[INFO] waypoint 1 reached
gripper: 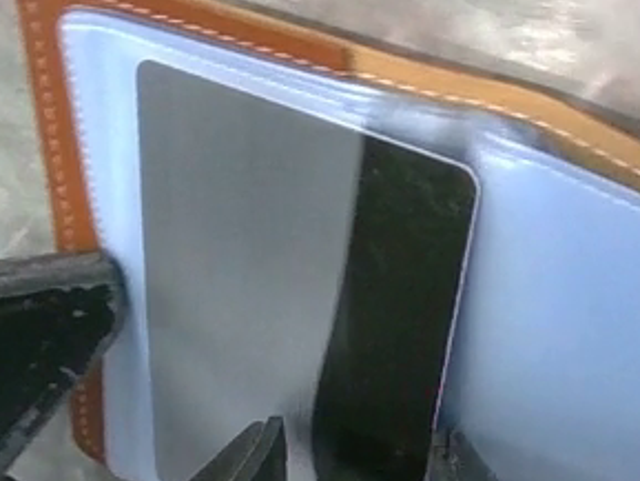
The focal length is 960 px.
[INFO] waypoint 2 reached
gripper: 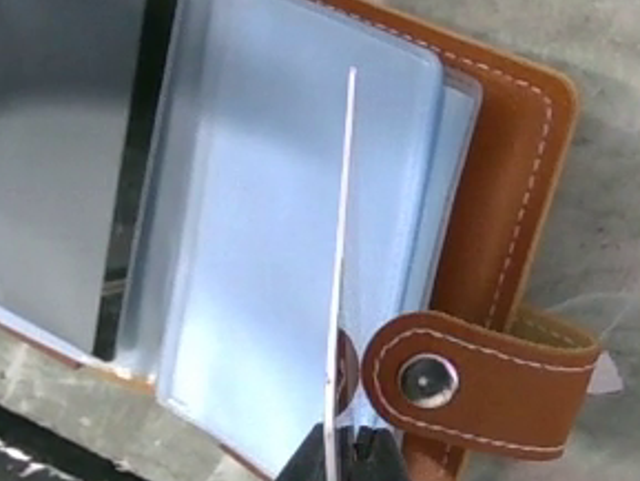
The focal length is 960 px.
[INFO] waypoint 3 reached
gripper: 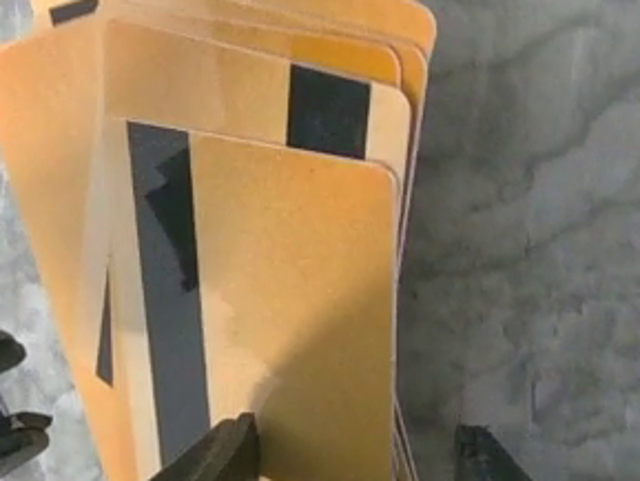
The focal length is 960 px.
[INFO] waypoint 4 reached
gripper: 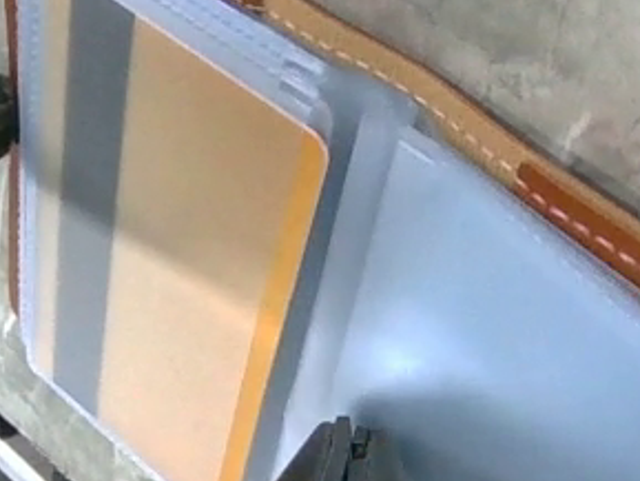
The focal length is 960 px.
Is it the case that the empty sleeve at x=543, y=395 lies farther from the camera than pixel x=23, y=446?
Nope
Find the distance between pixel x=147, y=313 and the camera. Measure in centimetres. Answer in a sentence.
The camera is separated from pixel x=147, y=313 by 16.7 cm.
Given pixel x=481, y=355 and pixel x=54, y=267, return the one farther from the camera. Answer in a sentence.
When pixel x=481, y=355 and pixel x=54, y=267 are compared by camera distance, the farther is pixel x=54, y=267.
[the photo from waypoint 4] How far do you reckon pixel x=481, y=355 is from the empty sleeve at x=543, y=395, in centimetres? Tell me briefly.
Straight-line distance, pixel x=481, y=355 to the empty sleeve at x=543, y=395: 1.0 cm.
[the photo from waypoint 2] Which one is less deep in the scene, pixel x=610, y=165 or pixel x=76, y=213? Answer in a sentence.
Of pixel x=610, y=165 and pixel x=76, y=213, the one in front from the camera's view is pixel x=610, y=165.
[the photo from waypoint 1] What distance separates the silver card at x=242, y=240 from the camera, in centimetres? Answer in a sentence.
The scene depth at the silver card at x=242, y=240 is 15.2 cm.
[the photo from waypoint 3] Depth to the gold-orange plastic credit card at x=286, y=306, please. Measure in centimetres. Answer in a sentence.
The gold-orange plastic credit card at x=286, y=306 is at a depth of 14.0 cm.
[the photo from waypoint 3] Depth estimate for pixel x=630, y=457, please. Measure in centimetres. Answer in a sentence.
Pixel x=630, y=457 is at a depth of 13.3 cm.
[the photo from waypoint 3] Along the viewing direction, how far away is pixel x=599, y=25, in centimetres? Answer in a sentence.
The picture puts pixel x=599, y=25 at a depth of 12.0 cm.
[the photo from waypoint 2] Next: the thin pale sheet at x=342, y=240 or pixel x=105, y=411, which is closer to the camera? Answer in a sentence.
Of pixel x=105, y=411 and the thin pale sheet at x=342, y=240, the one nearer the lens is the thin pale sheet at x=342, y=240.
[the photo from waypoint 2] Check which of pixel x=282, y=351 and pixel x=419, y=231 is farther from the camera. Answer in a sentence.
Between pixel x=282, y=351 and pixel x=419, y=231, the greater distance from the camera belongs to pixel x=282, y=351.
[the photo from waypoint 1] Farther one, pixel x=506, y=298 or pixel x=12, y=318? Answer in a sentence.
Checking pixel x=506, y=298 against pixel x=12, y=318, the farther from the camera turns out to be pixel x=12, y=318.
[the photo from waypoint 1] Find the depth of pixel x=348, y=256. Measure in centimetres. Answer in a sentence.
By my estimate, pixel x=348, y=256 is 14.2 cm from the camera.
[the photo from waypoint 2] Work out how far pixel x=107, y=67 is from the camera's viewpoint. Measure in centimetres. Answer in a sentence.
Pixel x=107, y=67 has a depth from the camera of 20.7 cm.
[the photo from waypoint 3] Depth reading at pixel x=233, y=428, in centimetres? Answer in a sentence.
Along the camera's viewing axis, pixel x=233, y=428 is 14.0 cm out.
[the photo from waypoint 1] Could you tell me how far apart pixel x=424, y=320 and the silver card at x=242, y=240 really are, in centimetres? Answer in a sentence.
The distance from pixel x=424, y=320 to the silver card at x=242, y=240 is 3.2 cm.
